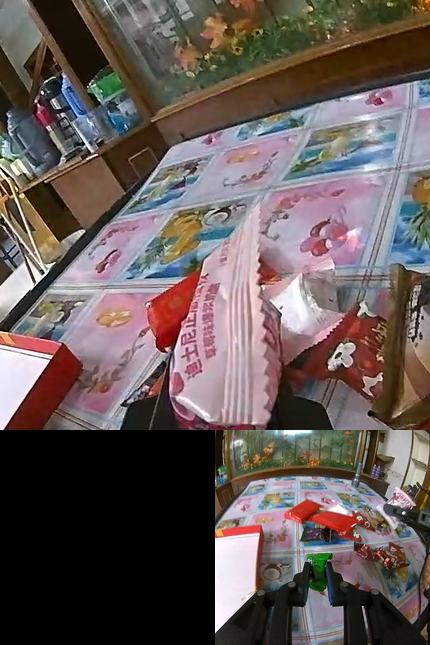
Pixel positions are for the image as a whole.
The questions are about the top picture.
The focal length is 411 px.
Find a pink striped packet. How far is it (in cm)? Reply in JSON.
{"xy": [231, 336], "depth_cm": 9.4}
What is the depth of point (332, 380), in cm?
21.0
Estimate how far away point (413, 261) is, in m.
0.248
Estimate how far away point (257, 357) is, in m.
0.089
